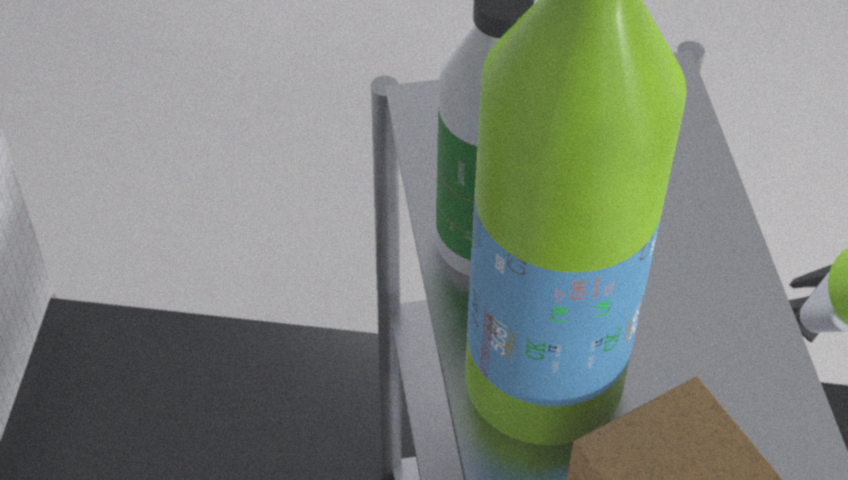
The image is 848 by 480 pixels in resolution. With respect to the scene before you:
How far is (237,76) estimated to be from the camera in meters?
2.64

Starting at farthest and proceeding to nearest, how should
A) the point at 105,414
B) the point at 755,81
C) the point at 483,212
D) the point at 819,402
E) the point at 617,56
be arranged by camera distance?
the point at 755,81
the point at 105,414
the point at 819,402
the point at 483,212
the point at 617,56

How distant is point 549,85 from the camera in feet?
1.96

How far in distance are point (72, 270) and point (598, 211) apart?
185.4 centimetres

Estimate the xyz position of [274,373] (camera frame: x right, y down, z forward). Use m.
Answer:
(-0.143, 0.127, 1.404)

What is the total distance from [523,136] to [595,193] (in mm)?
41

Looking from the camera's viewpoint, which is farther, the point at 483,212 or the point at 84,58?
the point at 84,58

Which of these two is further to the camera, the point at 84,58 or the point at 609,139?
the point at 84,58

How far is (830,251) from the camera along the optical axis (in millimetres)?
2406

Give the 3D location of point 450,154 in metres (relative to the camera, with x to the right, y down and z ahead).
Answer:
(0.014, -0.046, 0.787)

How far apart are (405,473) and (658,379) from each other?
55.1 centimetres

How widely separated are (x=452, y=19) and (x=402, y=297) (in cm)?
64.2

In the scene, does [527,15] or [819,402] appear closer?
[527,15]

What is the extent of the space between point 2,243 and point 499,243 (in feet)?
2.48

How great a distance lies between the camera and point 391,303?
1.13 m

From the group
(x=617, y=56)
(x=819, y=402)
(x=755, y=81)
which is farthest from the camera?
(x=755, y=81)

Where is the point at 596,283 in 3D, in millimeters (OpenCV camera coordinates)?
(79, 20, 675)

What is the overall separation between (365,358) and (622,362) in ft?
2.23

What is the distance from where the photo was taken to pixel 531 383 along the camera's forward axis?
2.439ft

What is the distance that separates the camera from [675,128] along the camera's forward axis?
62.2 centimetres

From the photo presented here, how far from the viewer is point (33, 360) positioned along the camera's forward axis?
4.629 ft

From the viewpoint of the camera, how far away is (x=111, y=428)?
1.36 meters

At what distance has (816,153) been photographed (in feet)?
8.32
